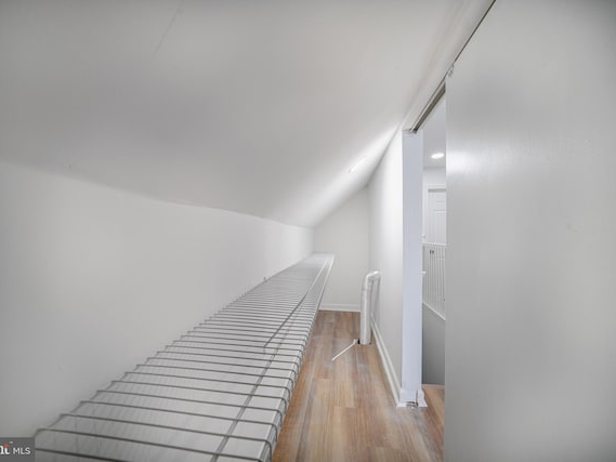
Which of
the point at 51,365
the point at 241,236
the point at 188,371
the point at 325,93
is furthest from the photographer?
the point at 241,236

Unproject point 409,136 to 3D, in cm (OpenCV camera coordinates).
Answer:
(77, -72, 220)

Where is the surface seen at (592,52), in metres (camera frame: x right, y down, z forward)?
(0.50, -0.31, 0.50)

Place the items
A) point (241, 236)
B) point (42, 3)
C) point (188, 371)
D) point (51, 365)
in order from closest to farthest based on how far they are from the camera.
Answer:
point (42, 3) → point (51, 365) → point (188, 371) → point (241, 236)

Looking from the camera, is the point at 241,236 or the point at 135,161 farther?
the point at 241,236

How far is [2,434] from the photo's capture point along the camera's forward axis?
1.44 ft

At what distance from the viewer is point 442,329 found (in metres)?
3.30

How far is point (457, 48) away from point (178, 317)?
1383 mm

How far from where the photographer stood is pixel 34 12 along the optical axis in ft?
1.06

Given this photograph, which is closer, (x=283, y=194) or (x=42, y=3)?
(x=42, y=3)

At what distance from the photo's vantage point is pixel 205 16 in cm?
48

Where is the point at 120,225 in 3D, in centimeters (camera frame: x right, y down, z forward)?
(-44, -1, 67)

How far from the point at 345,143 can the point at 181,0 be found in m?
1.29

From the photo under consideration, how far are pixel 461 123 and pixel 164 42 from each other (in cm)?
101

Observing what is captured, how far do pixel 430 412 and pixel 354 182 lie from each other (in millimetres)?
2494

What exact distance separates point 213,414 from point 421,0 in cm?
110

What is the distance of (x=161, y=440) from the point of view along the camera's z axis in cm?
50

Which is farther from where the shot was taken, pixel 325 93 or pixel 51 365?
pixel 325 93

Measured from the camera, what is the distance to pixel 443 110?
96.0 inches

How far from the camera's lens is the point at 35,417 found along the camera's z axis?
1.61 ft

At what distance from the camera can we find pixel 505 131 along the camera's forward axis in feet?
2.52

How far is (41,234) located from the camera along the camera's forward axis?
0.49m

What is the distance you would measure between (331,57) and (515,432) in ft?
3.44
